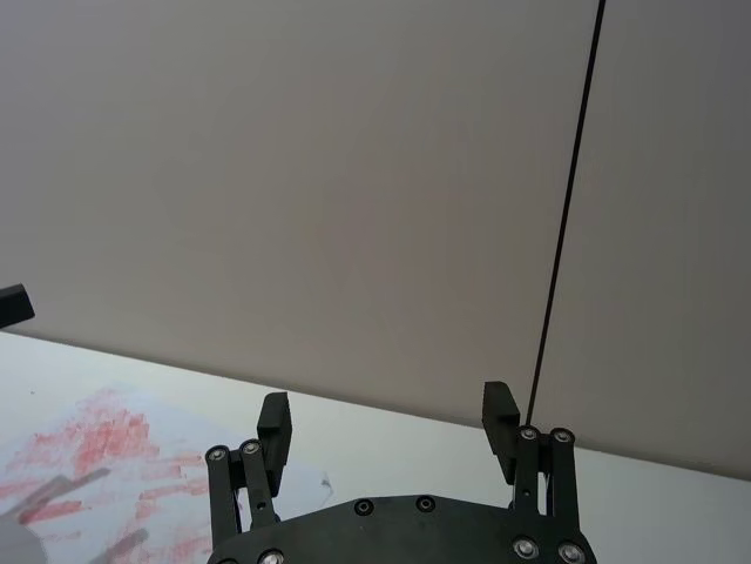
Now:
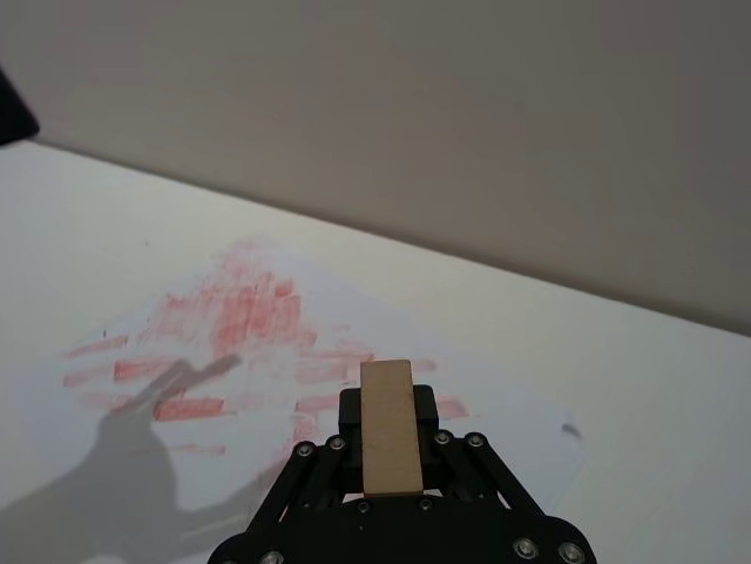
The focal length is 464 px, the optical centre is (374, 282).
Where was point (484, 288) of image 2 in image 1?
hidden
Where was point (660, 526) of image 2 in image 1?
hidden
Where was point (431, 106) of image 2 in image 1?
[240, 292]
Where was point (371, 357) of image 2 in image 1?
[198, 458]
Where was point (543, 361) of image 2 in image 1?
[313, 446]
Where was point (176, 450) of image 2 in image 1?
[38, 542]
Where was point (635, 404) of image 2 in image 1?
[362, 463]
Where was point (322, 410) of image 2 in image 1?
[160, 496]
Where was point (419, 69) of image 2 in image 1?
[231, 272]
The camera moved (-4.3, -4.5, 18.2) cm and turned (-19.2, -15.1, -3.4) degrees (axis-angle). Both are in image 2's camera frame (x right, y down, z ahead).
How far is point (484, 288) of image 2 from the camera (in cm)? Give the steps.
In image 1: hidden, so can't triangulate
Estimated depth ≈ 32.4 cm
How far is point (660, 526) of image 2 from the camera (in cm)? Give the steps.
In image 1: hidden, so can't triangulate
Estimated depth ≈ 20.3 cm
